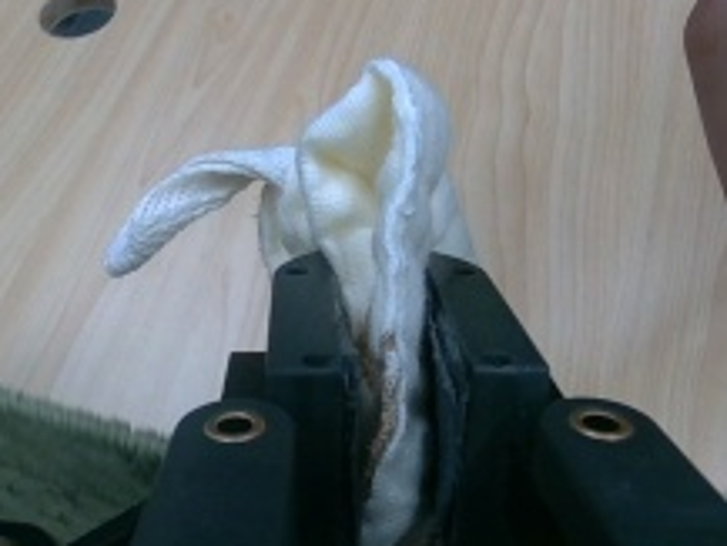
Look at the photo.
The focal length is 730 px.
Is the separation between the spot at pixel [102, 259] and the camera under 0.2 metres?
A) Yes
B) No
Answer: B)
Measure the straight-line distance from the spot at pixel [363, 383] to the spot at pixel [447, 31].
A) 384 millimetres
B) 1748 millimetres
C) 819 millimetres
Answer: A)
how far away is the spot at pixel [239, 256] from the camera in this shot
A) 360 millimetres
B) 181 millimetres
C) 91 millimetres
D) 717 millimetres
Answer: A)
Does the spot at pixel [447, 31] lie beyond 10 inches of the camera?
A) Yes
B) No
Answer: A)
